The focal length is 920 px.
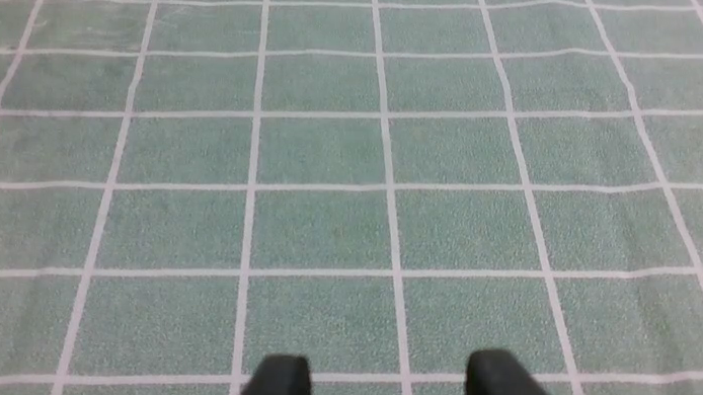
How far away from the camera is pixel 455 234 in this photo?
0.304 m

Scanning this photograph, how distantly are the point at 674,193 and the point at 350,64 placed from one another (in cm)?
13.5

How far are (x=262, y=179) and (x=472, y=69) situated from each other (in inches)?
4.19

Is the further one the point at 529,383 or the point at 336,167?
the point at 336,167

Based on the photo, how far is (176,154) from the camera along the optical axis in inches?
12.94

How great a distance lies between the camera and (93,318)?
274mm

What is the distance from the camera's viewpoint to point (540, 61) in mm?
378

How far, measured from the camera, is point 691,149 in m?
0.340

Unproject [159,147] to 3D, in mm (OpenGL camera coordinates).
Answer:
(-69, 18, -331)

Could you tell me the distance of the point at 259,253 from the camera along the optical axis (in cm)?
29.5

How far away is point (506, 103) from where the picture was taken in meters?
0.357

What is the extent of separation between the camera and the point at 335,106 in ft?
1.154

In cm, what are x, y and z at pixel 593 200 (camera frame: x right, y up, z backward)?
(8.4, -0.1, -31.9)

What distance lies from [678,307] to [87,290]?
18.1 cm

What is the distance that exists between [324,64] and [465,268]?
12.0 cm

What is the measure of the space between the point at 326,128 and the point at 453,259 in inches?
3.07

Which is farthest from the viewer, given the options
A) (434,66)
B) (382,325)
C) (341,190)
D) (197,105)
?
(434,66)

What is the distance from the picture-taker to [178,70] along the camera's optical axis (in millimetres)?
365

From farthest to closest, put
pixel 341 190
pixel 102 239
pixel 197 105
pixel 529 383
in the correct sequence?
pixel 197 105 → pixel 341 190 → pixel 102 239 → pixel 529 383

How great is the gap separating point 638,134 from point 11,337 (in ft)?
0.754

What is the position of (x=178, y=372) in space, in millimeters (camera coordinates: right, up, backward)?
(-49, -49, -261)

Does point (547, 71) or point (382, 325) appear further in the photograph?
point (547, 71)

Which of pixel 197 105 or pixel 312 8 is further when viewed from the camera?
pixel 312 8
